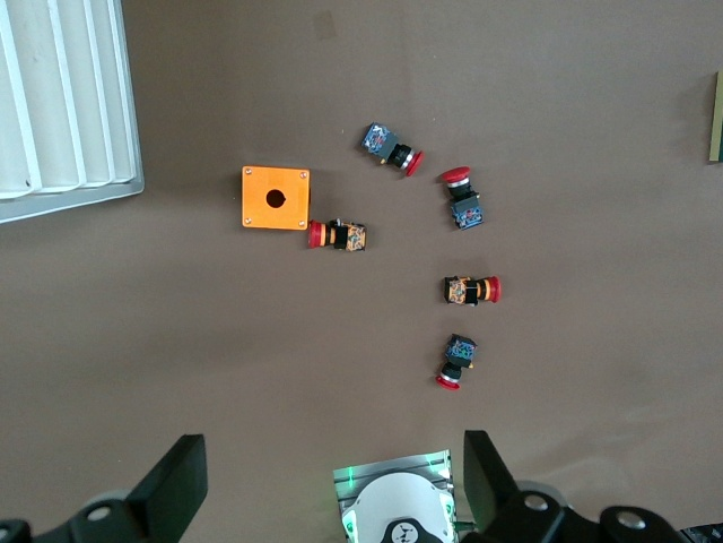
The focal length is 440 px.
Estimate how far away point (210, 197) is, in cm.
57.1
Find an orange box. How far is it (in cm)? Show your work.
Location: (275, 192)
Edge pixels: (242, 195), (309, 200)
Apparent span = sqrt((309 - 242)^2 + (200 - 195)^2) = 67 px
Actual span: about 7.8 cm
Distance from the camera = focal length * actual span / apparent span = 440 * 7.8 / 67 = 51.2 cm
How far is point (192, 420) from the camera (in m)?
0.657
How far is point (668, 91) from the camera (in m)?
0.588
